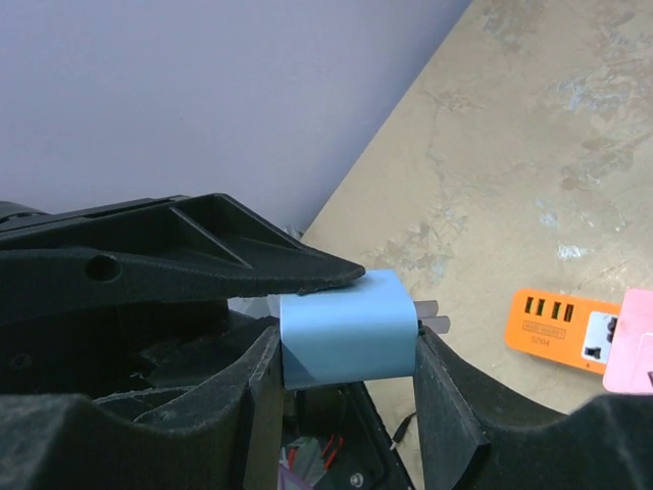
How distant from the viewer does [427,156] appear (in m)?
0.52

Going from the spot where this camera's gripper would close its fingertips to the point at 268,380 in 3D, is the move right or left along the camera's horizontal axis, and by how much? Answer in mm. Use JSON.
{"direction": "left", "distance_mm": 20}

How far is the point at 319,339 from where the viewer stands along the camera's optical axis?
0.13 m

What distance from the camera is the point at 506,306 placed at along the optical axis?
384 millimetres

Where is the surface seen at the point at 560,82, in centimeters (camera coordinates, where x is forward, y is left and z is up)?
(40.5, -22.2, 15.5)

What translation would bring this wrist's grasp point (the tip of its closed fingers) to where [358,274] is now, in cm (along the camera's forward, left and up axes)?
(0.5, -0.2, 1.8)

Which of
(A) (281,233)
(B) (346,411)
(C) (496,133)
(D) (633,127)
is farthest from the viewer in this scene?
(B) (346,411)

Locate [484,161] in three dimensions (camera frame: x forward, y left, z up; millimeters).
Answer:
(450, -164, 86)

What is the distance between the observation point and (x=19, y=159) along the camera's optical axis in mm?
518

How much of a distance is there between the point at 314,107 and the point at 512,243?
0.32m

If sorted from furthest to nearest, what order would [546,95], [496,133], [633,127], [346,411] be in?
[346,411]
[496,133]
[546,95]
[633,127]

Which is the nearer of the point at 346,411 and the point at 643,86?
the point at 643,86

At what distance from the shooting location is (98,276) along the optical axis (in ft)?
0.46

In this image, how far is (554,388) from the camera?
331 millimetres

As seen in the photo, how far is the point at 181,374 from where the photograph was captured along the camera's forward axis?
0.16 m

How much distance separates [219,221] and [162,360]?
58mm

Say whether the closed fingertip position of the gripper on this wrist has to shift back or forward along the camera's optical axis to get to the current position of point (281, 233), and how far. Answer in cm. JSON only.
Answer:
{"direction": "forward", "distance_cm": 2.7}

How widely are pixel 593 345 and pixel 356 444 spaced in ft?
0.88

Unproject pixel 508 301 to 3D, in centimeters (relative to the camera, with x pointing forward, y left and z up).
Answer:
(38.4, -16.3, -5.0)

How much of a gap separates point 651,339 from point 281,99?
1.569ft

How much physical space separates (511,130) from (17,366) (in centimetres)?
43.4

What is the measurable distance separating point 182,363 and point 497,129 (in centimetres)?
40.1

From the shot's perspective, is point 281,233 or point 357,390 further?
point 357,390

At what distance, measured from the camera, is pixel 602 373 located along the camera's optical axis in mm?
282

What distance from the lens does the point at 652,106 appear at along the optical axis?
335mm

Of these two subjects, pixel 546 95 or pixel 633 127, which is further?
pixel 546 95

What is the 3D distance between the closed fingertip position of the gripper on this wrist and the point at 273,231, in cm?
5.1
